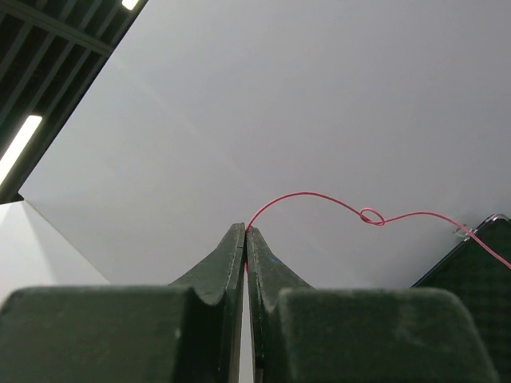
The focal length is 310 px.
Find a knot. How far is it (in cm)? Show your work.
Position in the image: (378, 223)
Edge pixels: (360, 211), (384, 223)
Apparent size = sqrt((384 - 360)^2 + (223 - 211)^2) = 27 px
Actual size: about 4.8 cm
Distance from the camera = focal length * actual size / apparent size = 310 * 4.8 / 27 = 55.1 cm
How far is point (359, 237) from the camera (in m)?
0.595
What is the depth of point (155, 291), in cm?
3.4
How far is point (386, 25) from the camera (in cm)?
53.2
